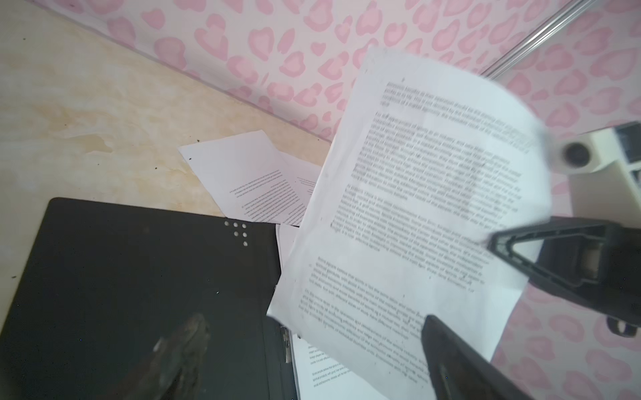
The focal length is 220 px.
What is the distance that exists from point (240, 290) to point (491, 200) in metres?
0.311

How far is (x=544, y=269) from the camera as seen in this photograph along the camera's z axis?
18.6 centimetres

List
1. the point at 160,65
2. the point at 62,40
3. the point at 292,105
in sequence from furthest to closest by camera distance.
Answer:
1. the point at 292,105
2. the point at 160,65
3. the point at 62,40

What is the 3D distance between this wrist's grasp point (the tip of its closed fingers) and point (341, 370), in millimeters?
338

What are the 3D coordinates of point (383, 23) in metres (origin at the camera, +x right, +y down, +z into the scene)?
(0.168, -0.388, 0.527)

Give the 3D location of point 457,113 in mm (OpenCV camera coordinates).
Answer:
(129, -72, 199)

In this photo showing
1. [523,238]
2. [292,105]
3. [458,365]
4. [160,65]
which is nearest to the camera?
[458,365]

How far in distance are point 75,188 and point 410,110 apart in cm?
37.2

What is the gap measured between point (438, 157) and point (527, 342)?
28.57 inches

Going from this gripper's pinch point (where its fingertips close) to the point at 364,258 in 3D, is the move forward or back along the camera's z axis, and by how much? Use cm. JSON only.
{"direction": "forward", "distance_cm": 11.1}

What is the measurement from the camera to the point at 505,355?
0.626 metres

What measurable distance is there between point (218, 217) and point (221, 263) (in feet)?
0.229

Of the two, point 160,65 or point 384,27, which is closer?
point 160,65

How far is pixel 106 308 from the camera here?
225 mm

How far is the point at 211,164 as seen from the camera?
1.303 feet

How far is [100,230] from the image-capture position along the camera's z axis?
252mm

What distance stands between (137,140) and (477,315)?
1.511 feet

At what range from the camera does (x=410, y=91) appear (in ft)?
0.680

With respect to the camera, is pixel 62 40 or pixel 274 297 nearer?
pixel 274 297

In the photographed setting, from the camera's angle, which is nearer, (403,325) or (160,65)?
(403,325)

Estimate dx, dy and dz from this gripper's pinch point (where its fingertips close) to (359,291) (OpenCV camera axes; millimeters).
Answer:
(43, 28, 111)

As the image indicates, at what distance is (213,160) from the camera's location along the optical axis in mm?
404

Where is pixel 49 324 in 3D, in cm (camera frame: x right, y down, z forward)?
(-23.2, 10.4, 19.8)

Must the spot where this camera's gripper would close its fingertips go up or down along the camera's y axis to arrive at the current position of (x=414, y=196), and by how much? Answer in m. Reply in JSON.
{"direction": "up", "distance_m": 0.054}

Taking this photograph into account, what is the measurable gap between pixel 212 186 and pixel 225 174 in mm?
37

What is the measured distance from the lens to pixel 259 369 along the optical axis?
286mm

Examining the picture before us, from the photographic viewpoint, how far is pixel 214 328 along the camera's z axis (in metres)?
0.276
